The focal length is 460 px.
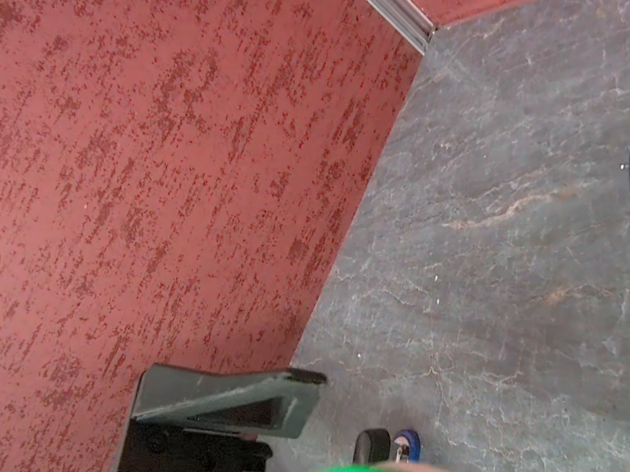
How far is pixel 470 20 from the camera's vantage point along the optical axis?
2.207 ft

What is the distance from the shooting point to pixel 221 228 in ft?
2.348

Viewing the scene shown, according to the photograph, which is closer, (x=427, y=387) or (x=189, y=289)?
(x=427, y=387)

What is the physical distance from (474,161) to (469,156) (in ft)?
0.052

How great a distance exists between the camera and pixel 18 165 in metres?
0.610

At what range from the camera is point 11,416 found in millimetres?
639

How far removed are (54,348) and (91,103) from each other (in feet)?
0.971

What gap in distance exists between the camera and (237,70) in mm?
697

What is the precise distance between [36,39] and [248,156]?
0.888ft

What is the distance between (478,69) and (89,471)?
2.450ft

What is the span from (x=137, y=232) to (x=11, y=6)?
0.271 meters

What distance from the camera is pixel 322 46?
744 millimetres

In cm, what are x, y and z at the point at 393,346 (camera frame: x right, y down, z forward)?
(9.6, 12.4, 53.6)

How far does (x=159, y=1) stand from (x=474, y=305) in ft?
1.773

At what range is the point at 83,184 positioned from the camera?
2.096ft

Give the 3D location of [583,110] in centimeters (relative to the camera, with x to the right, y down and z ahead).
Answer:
(27.3, -12.0, 43.1)

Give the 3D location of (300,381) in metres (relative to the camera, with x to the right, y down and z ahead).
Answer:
(-0.004, 0.043, 0.145)

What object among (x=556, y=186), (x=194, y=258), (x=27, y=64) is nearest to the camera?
(x=556, y=186)

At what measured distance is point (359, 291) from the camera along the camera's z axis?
0.637m

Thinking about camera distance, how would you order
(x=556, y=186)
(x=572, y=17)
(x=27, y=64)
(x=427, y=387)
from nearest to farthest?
(x=556, y=186), (x=427, y=387), (x=572, y=17), (x=27, y=64)

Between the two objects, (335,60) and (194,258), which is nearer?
(194,258)

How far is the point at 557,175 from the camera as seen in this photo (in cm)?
42.8

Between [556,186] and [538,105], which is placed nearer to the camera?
[556,186]
